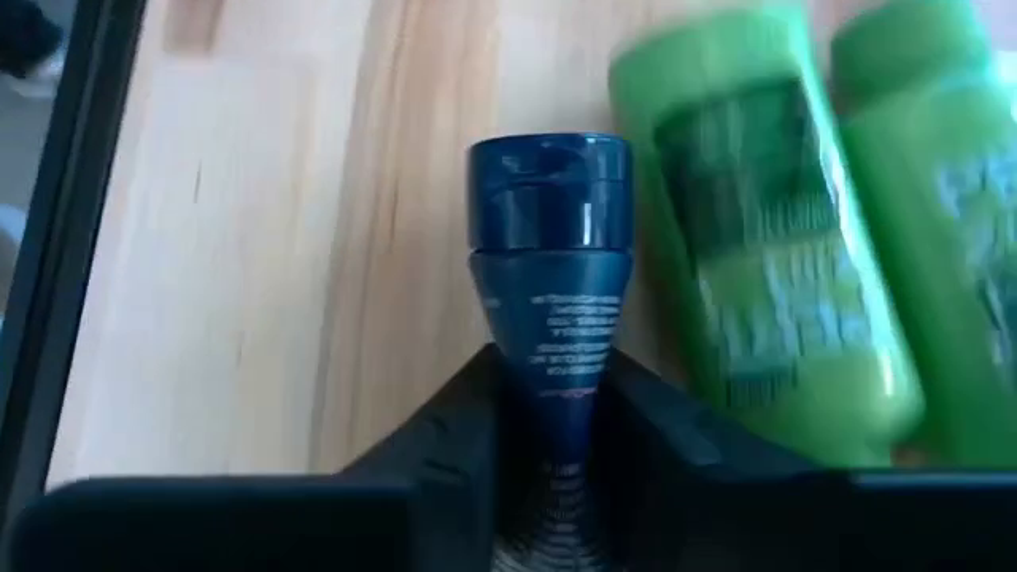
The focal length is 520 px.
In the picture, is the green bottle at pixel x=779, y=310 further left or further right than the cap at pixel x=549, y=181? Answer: right
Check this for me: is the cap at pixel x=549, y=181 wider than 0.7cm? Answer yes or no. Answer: yes
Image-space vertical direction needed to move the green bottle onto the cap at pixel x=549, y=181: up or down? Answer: up
